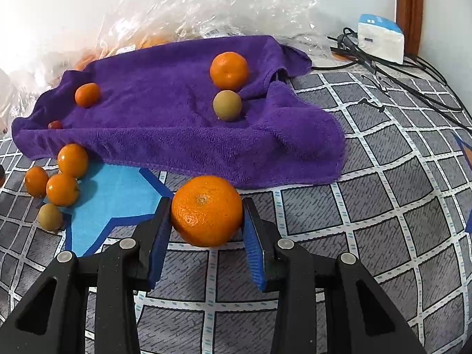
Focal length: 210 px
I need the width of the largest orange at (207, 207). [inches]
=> 1.4 in
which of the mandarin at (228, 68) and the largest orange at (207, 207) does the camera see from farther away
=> the mandarin
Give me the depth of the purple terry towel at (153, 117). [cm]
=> 22.2 cm
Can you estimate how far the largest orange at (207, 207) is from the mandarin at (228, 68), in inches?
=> 6.1 in
